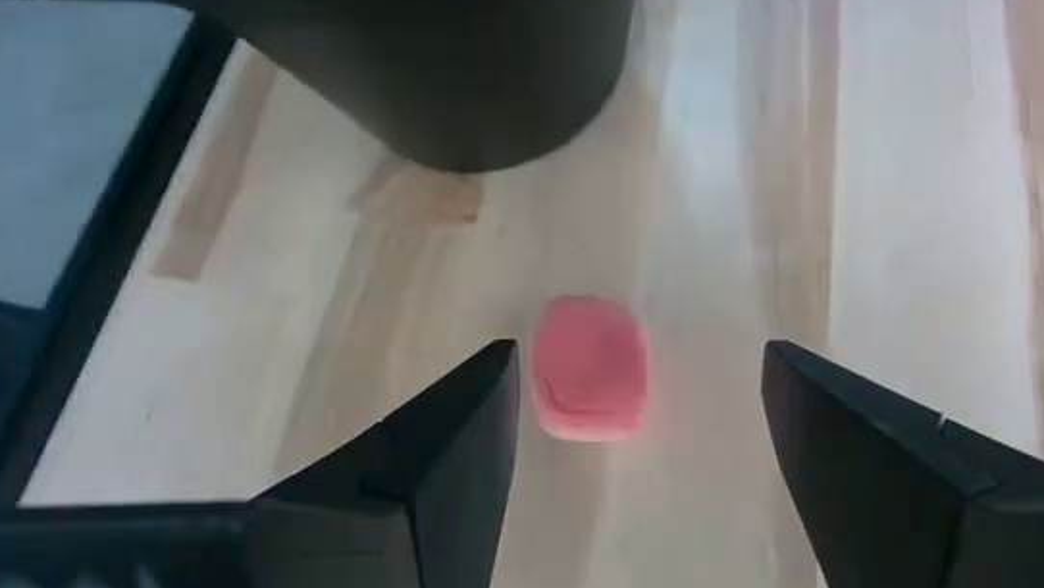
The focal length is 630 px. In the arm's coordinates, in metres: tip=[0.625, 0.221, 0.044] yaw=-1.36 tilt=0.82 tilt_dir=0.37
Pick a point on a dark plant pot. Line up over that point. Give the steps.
Dark plant pot: at (411, 31)
Where the gripper would land: (673, 415)
Gap right in the image ≈ -0.043 m
Gap up in the image ≈ 0.058 m
Image right, in the arm's axes = (cos(yaw), sin(yaw)) = (cos(-1.36), sin(-1.36)) = (0.209, -0.978)
Image up, in the arm's axes = (-sin(yaw), cos(yaw)) = (0.978, 0.209)
Move = gap right · image right + gap up · image up = -0.043 · (0.209, -0.978) + 0.058 · (0.978, 0.209) = (0.048, 0.054) m
New position = tip + move = (0.625, 0.221) + (0.048, 0.054) = (0.673, 0.275) m
Distance to move = √(0.048² + 0.054²) = 0.072 m
Lined up before moving (within 0.02 m)? 0.072 ≥ 0.02, so no
